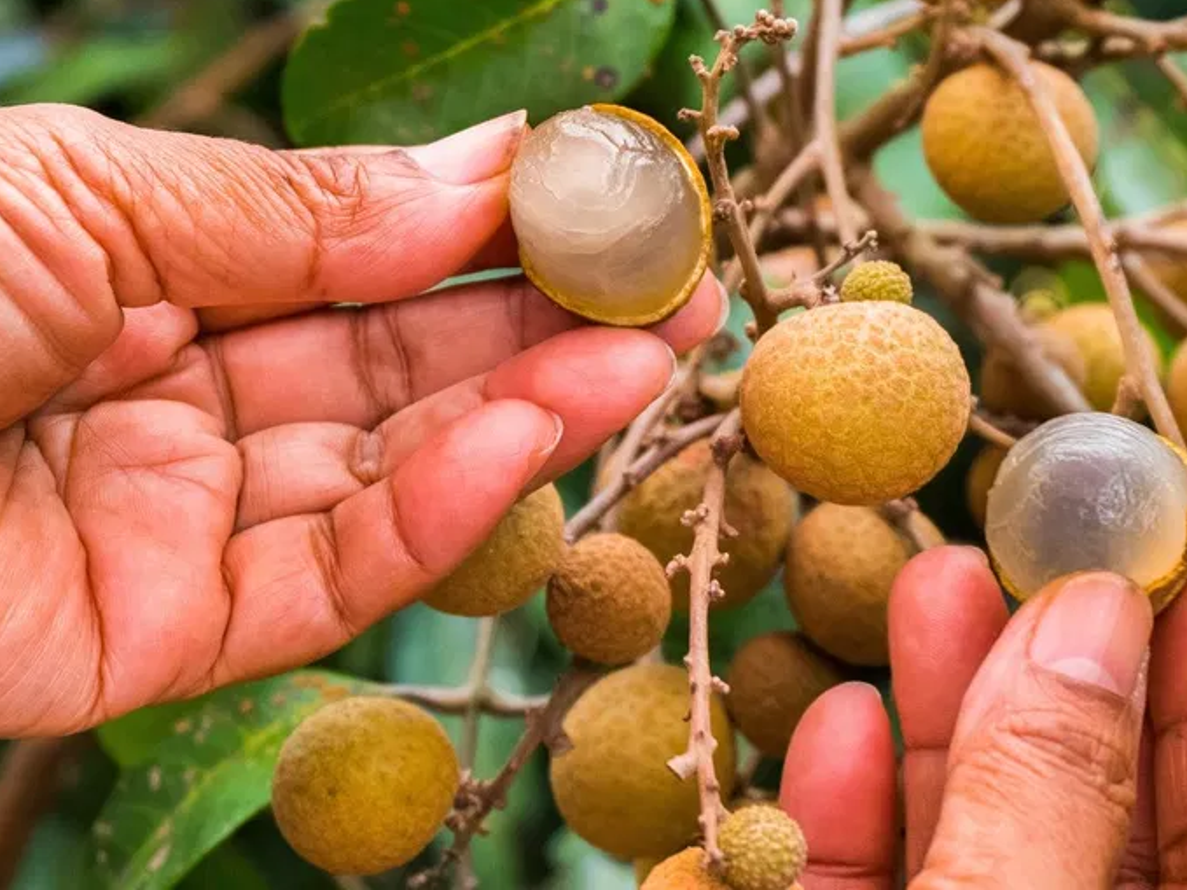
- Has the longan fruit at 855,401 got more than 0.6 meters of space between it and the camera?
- no
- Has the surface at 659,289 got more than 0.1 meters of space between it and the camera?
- yes
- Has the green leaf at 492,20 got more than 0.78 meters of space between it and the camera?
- no
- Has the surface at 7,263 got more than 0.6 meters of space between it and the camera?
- no
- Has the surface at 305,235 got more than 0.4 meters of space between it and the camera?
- no
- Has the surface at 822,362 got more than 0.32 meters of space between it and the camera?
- no
